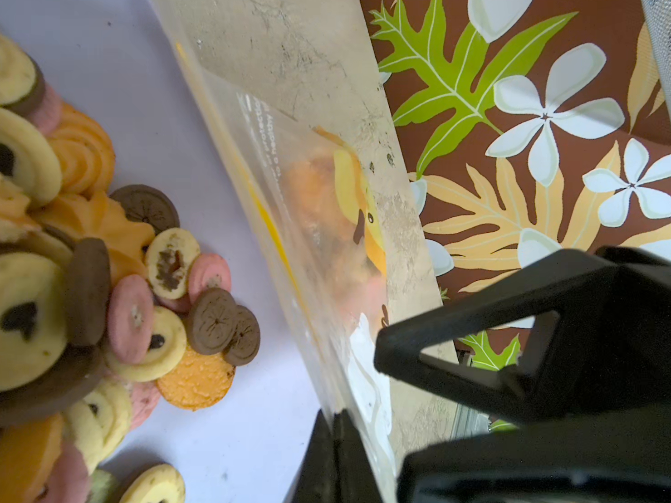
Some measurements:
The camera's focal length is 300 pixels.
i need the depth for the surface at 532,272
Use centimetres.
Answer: 10.4 centimetres
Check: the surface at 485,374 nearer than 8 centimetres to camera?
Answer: no
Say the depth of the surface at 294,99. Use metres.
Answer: 0.254 metres
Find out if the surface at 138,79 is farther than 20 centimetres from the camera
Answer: no
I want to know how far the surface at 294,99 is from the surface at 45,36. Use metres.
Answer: 0.160 metres
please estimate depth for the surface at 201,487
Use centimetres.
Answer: 14.5 centimetres
